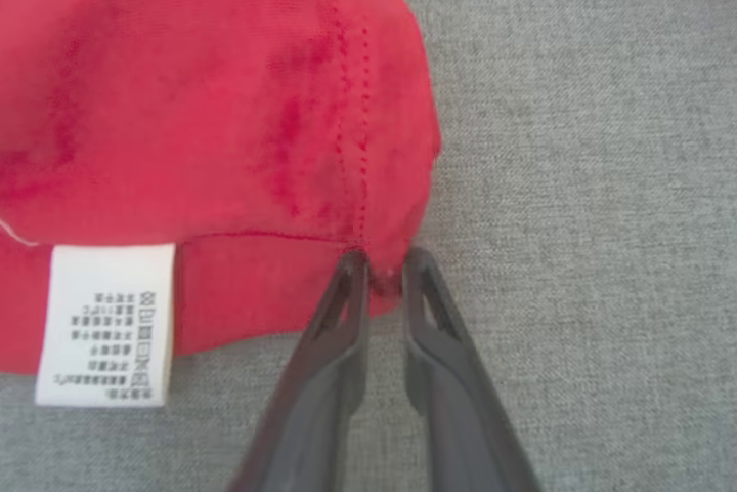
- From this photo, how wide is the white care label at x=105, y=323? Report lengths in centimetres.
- I'd put it at 2.7 cm.
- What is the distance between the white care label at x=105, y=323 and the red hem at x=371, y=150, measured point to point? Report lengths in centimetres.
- Close to 6.5 cm.
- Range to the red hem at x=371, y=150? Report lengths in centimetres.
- Estimated at 10.1 cm.
